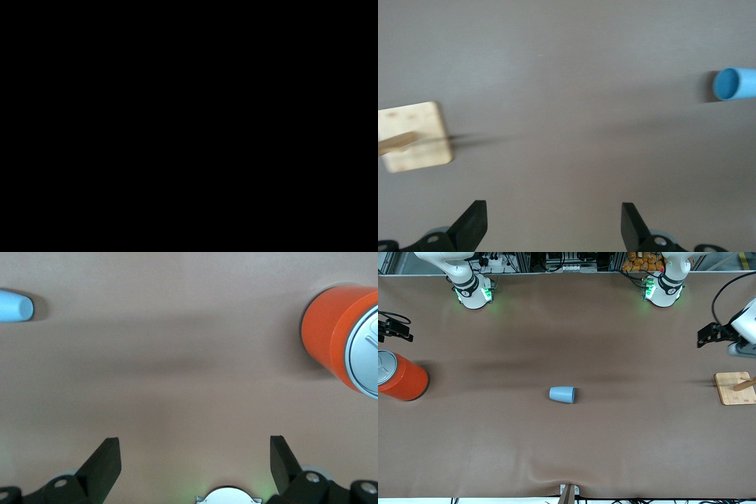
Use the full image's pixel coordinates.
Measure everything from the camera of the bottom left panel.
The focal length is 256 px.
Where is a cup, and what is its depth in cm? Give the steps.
Pixel: (13, 307)
Opposite edges: (17, 294), (17, 322)
Span in the image = 322 - 294 = 28 px
Actual span ≈ 6.3 cm
Depth = focal length · actual span / span in the image = 256 · 6.3 / 28 = 57.6 cm
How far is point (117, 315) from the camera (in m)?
0.591
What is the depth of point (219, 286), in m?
0.561
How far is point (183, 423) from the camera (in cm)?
65.6
